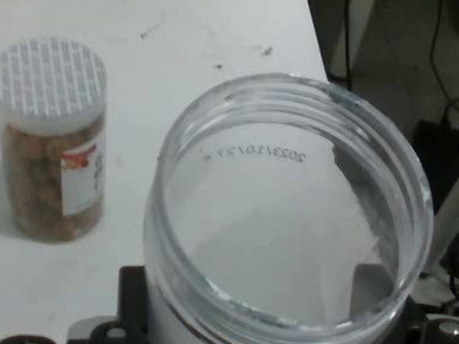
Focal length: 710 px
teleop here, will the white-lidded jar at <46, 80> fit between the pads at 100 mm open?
Yes

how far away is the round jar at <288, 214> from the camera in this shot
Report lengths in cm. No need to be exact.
About 19 cm

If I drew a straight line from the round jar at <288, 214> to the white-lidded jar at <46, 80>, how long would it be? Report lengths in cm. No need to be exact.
About 23 cm

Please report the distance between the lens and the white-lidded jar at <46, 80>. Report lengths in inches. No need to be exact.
About 15 in

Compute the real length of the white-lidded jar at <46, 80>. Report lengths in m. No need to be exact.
About 0.13 m

